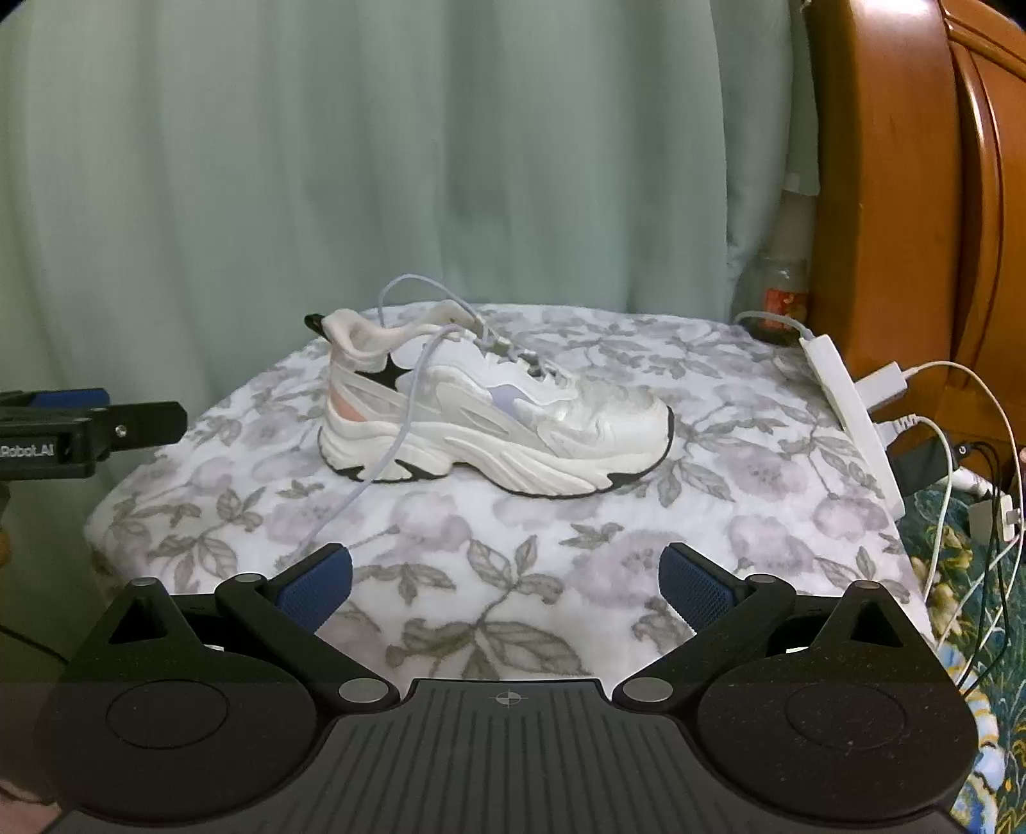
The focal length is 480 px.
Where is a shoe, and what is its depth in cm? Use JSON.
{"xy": [543, 430], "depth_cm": 29.3}
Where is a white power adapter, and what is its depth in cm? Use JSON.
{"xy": [824, 360], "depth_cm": 36.8}
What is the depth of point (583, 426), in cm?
29.2
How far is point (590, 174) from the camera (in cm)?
53.5
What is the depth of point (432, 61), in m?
0.491
